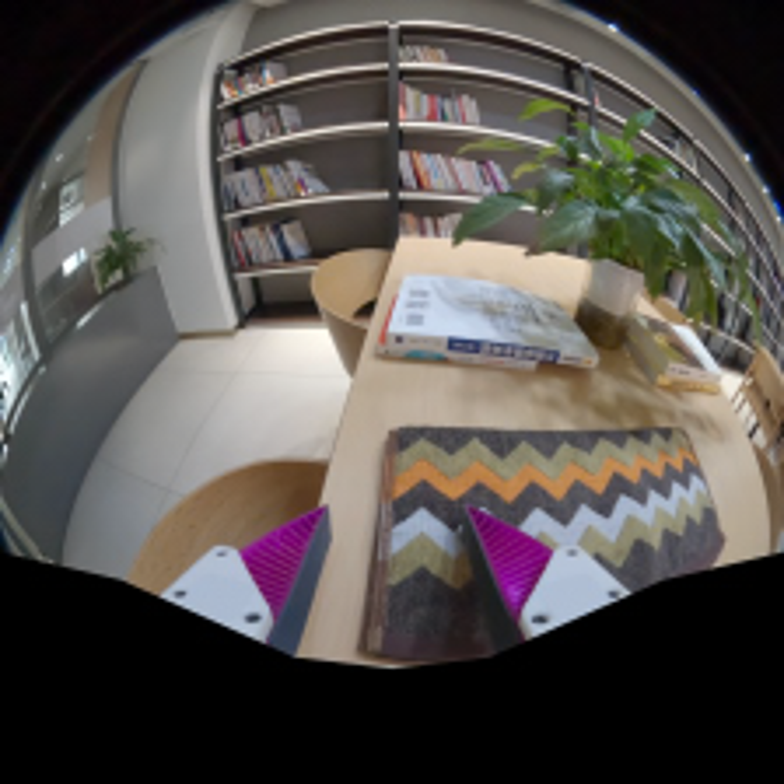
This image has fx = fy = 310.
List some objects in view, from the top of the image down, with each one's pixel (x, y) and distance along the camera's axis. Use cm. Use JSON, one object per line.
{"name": "white paperback book", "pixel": [292, 232], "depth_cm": 159.6}
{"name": "wooden chair", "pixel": [344, 285], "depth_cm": 74.0}
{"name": "white paperback book", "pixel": [456, 320], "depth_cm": 35.2}
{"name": "zigzag patterned cloth", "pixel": [635, 502], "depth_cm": 18.1}
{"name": "wooden chair", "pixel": [236, 509], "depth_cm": 27.7}

